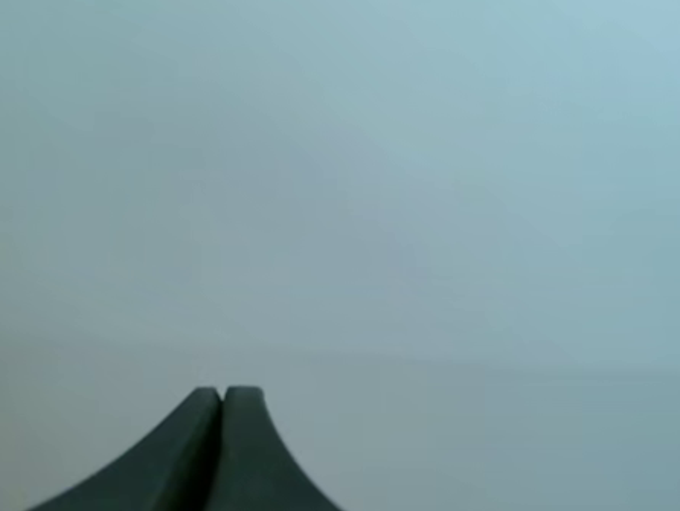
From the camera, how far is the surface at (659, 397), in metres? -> Around 0.331m
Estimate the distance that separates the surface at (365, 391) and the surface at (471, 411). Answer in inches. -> Around 2.5in
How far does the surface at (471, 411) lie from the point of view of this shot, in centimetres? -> Around 35.6cm
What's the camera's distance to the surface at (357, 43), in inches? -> Around 11.2in
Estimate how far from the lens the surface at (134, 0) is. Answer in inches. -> Around 11.5in
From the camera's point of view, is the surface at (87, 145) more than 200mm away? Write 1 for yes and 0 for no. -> 1
